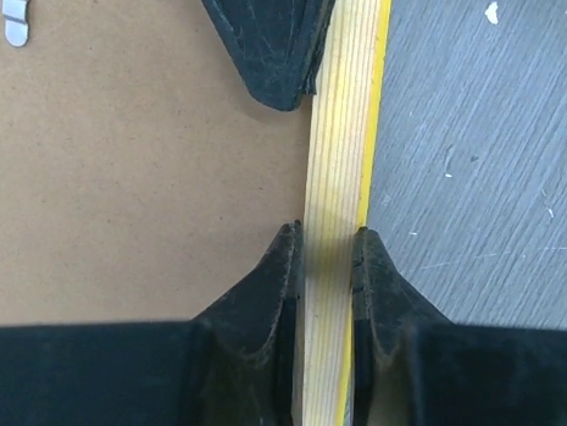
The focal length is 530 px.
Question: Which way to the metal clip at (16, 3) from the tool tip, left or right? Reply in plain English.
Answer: Left, I think.

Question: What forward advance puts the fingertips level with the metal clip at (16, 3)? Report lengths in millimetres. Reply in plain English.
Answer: 54 mm ahead.

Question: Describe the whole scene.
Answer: A gripper with dark fingers reaches in from the bottom, with its tips on either side of a pale wooden strip that has a yellow side. A flat brown surface lies to the left, with a small silver metal piece in its upper corner, and a scuffed grey surface is to the right. A dark, tapered piece that looks like a clamp jaw comes in from the top beside the strip.

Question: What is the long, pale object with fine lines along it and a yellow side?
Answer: It looks like a narrow strip of wood, possibly a ruler seen on its edge.

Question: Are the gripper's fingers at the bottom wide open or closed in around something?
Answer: Closed in around something

